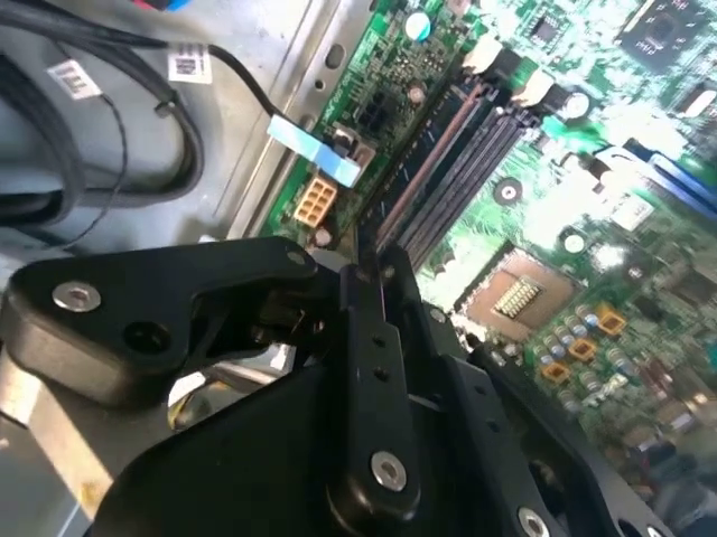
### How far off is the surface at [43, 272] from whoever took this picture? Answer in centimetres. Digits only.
6.8

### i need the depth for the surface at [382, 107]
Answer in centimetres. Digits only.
15.2

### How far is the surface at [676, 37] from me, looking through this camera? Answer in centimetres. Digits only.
15.0

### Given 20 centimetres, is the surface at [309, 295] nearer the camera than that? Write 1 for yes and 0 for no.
1

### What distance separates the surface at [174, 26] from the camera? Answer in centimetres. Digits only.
16.1

